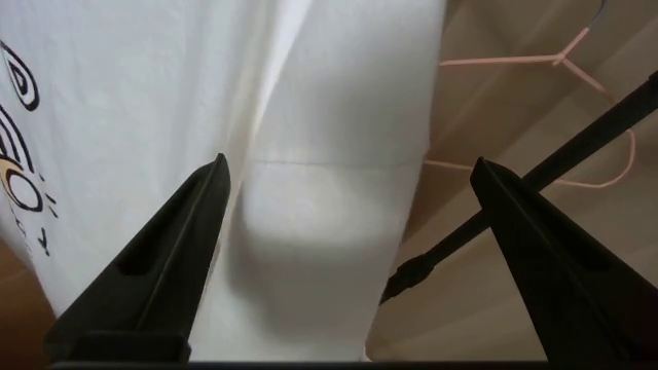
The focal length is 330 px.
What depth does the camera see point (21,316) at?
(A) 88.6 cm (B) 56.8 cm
A
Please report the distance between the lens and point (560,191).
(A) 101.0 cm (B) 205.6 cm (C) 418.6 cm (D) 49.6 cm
D
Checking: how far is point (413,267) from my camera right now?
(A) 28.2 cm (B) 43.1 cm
B
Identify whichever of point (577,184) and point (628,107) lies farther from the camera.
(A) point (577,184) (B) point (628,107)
A
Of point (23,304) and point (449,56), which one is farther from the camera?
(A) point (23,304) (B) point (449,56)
A
